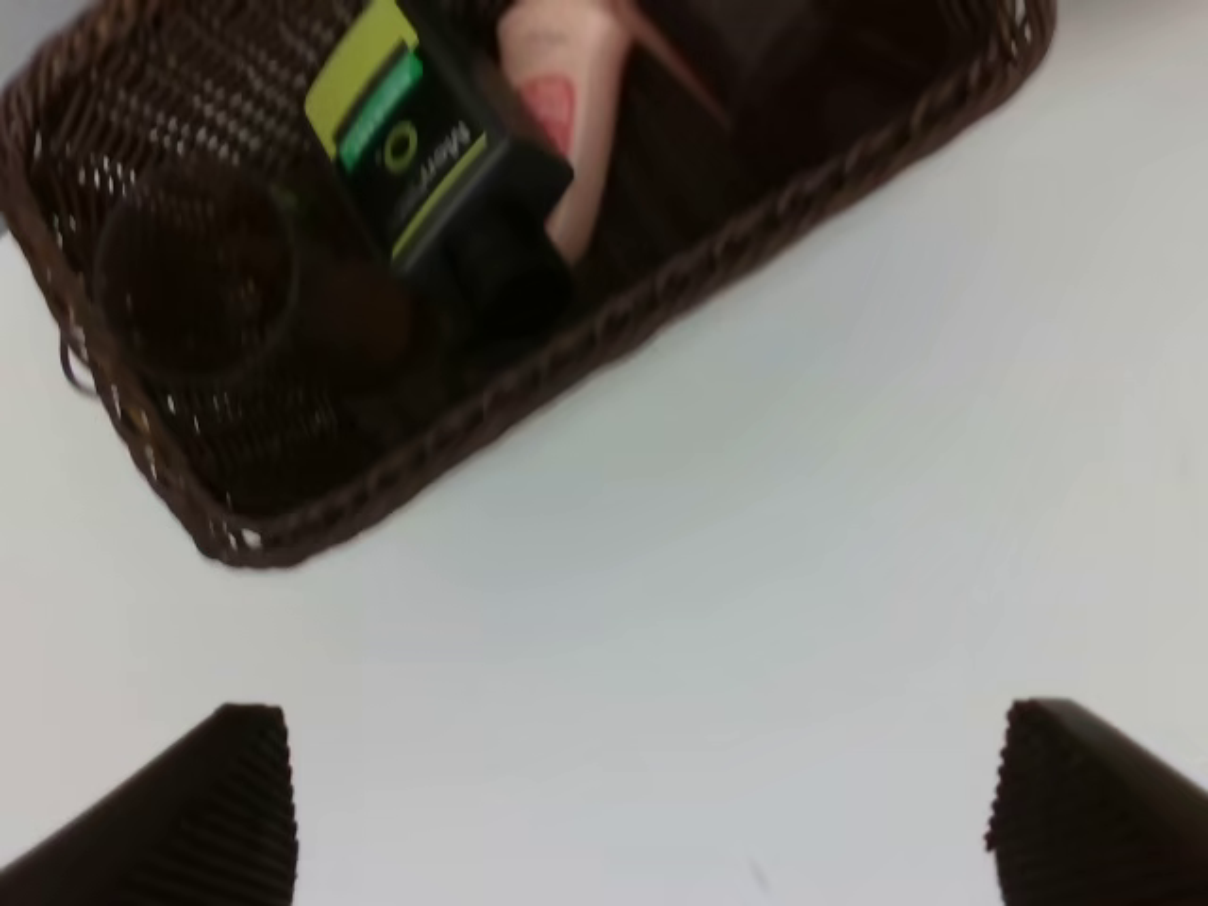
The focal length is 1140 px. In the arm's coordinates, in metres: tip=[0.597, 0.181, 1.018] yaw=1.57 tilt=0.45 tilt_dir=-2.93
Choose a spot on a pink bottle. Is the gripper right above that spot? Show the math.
Pink bottle: at (563, 48)
Spot straight below the gripper: (701, 570)
Gap right in the image ≈ -0.044 m
Gap up in the image ≈ 0.174 m
Image right, in the arm's axes = (cos(yaw), sin(yaw)) = (cos(1.57), sin(1.57)) = (0.001, 1.000)
Image up, in the arm's axes = (-sin(yaw), cos(yaw)) = (-1.000, 0.001)
Move = gap right × image right + gap up × image up = -0.044 × (0.001, 1.000) + 0.174 × (-1.000, 0.001) = (-0.174, -0.044) m
New position = tip + move = (0.597, 0.181) + (-0.174, -0.044) = (0.423, 0.137) m
Length of the move = √((-0.174)² + (-0.044)²) = 0.179 m
Lined up (within 0.02 m)? 0.179 ≥ 0.02, so no
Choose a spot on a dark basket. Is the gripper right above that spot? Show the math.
Dark basket: at (148, 83)
Spot straight below the gripper: (701, 570)
Gap right in the image ≈ -0.184 m
Gap up in the image ≈ 0.166 m
Image right, in the arm's axes = (cos(yaw), sin(yaw)) = (cos(1.57), sin(1.57)) = (0.001, 1.000)
Image up, in the arm's axes = (-sin(yaw), cos(yaw)) = (-1.000, 0.001)
Move = gap right × image right + gap up × image up = -0.184 × (0.001, 1.000) + 0.166 × (-1.000, 0.001) = (-0.166, -0.184) m
New position = tip + move = (0.597, 0.181) + (-0.166, -0.184) = (0.431, -0.003) m
Length of the move = √((-0.166)² + (-0.184)²) = 0.248 m
Lined up (within 0.02 m)? 0.248 ≥ 0.02, so no
